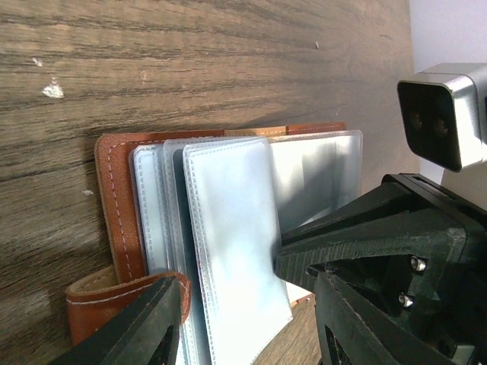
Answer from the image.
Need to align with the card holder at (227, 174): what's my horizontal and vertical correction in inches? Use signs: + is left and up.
[0.3, 1.1]

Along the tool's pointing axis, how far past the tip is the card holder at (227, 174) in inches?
1.3

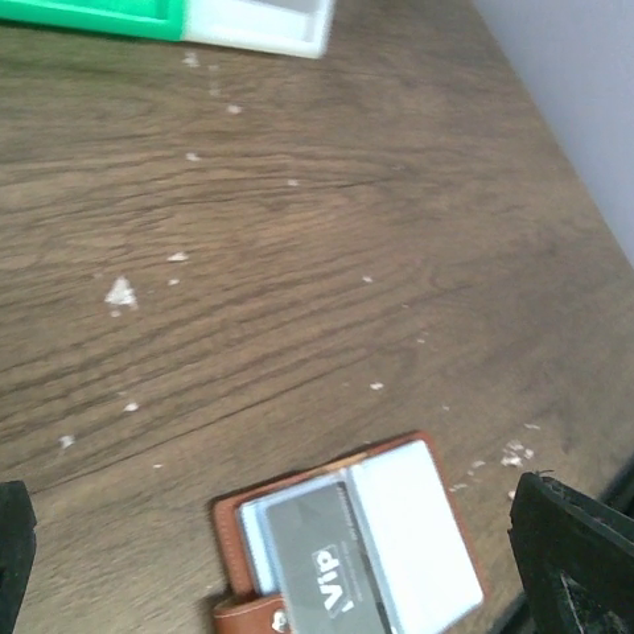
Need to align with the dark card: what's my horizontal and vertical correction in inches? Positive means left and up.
[-1.1, -5.8]

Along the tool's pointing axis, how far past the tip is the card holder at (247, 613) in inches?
3.0

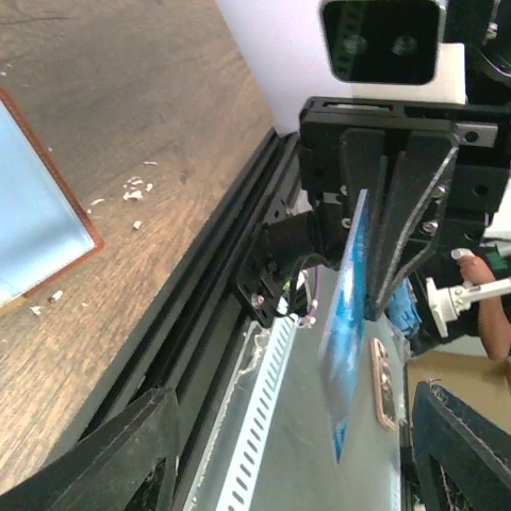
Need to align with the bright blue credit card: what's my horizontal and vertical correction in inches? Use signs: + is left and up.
[-0.5, 0.2]

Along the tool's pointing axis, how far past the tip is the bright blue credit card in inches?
0.8

